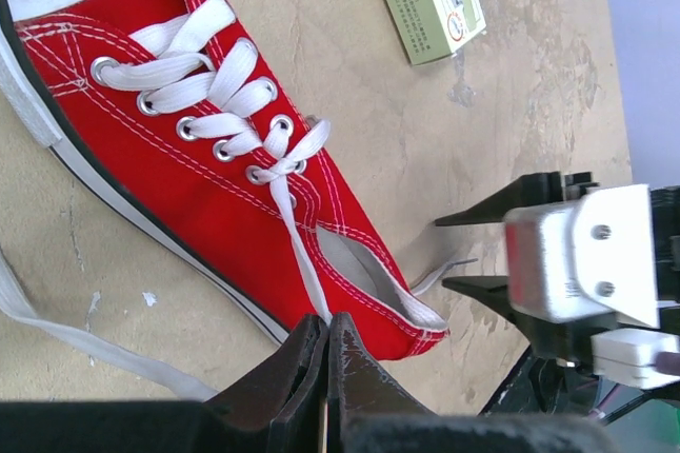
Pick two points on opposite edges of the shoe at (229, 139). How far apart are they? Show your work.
Actual span ≈ 8.1 cm
Edges: (132, 222), (284, 94)
Span in the image = sqrt((284 - 132)^2 + (222 - 94)^2) = 199 px
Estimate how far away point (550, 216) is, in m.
0.156
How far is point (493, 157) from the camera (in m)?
0.383
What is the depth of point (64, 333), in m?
0.177
